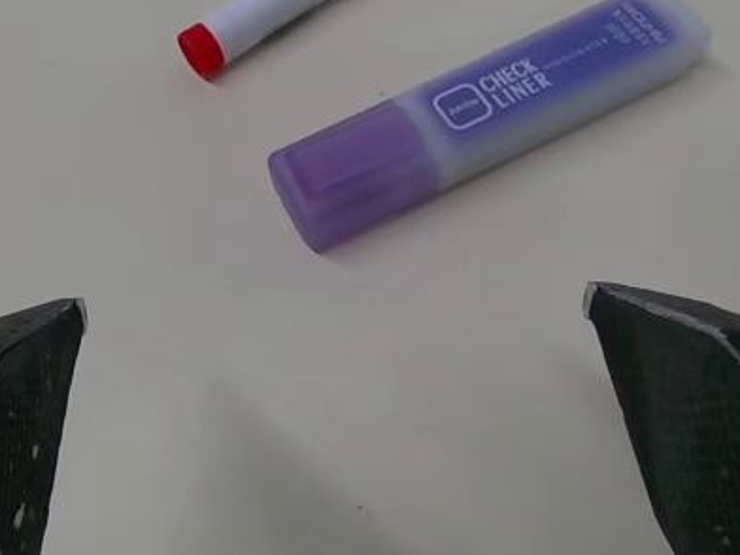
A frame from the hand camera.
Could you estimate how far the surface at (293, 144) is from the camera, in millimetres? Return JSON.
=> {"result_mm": 179}
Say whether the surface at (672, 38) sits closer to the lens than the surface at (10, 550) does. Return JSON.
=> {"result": false}
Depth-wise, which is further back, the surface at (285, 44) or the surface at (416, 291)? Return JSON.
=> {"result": "surface at (285, 44)"}
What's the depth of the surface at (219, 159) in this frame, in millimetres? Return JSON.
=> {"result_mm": 192}
